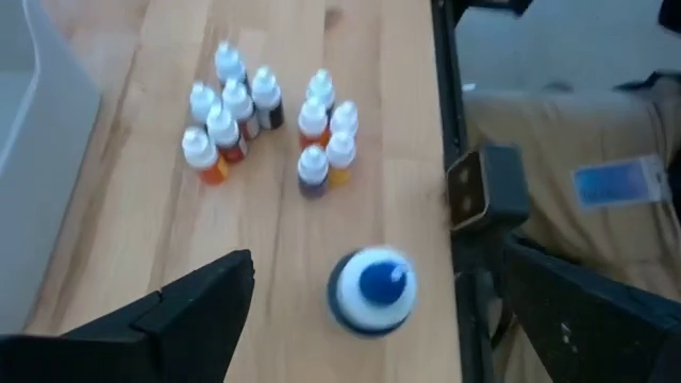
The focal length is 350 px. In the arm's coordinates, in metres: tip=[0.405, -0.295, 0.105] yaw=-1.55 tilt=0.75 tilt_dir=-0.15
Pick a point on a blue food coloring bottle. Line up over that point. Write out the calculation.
Blue food coloring bottle: at (371, 289)
Where the gripper would land: (370, 260)
Offset right in the picture ≈ 0.000 m
Offset up in the picture ≈ -0.010 m
Picture right, in the arm's axes = (cos(yaw), sin(yaw)) = (cos(-1.55), sin(-1.55)) = (0.021, -1.000)
Picture up, in the arm's axes = (-sin(yaw), cos(yaw)) = (1.000, 0.021)
Move = offset right · picture right + offset up · picture up = 0.000 · (0.021, -1.000) + (-0.010) · (1.000, 0.021) = (-0.010, 0.000) m
Goal = tip + move = (0.405, -0.295) + (-0.010, 0.000) = (0.395, -0.295) m
Distance to move = √((-0.010)² + 0.000²) = 0.010 m
Lined up already (within 0.02 m)? 0.010 < 0.02, so yes
